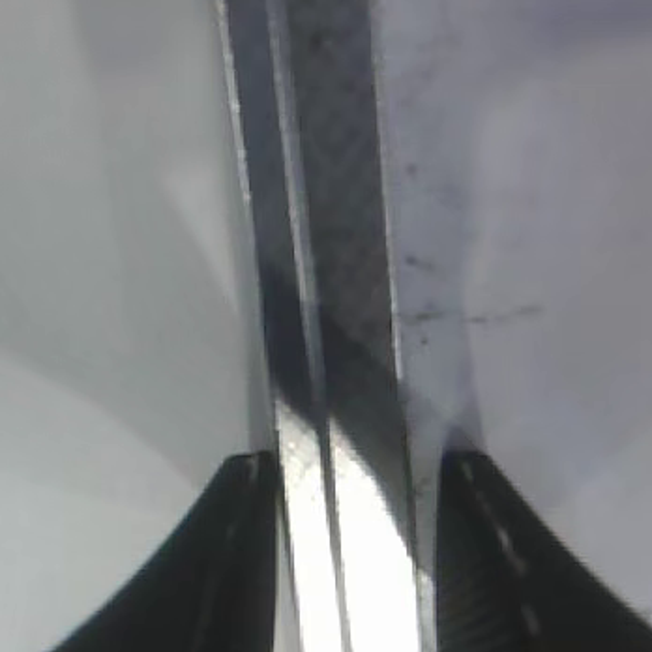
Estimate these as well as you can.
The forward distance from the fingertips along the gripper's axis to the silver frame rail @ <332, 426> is 0.6 cm.
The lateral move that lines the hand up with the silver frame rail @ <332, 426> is 0.3 cm left.
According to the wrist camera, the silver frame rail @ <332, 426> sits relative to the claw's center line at 1.1 cm up.
